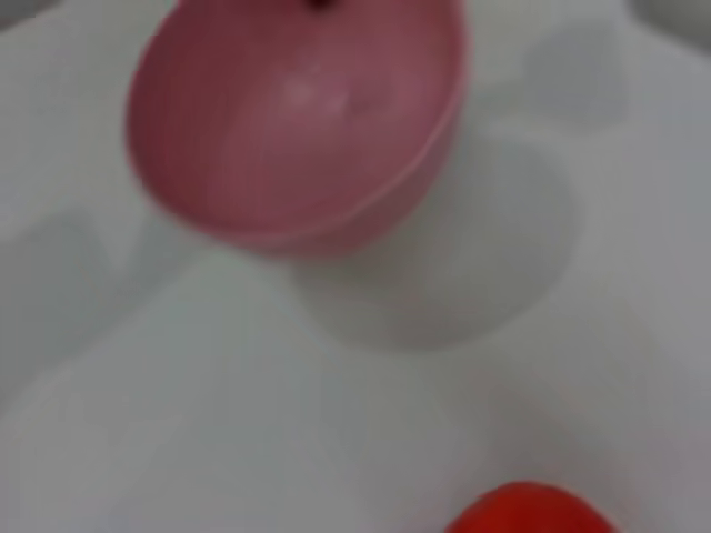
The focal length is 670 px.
Estimate the camera's range to the point at 248,376. [centimetres] Round it. -> That's 34cm.
is the point at 4,339 behind the point at 659,268 depth-wise -> yes
Can you tell if the point at 231,278 is more than 20cm away from the camera? -> yes
camera to the point at 464,391 distance pls
[centimetres] Round it. -> Roughly 31cm from the viewpoint.
Need depth of the point at 621,248 from the camera. [centimetres] Round it. -> The point at 621,248 sits about 33cm away.
distance camera the point at 670,166
[centimetres] Round it. -> Around 35cm.
what is distance between the point at 464,391 and the point at 4,339
[centimetres] Round it. -> My estimate is 27cm.
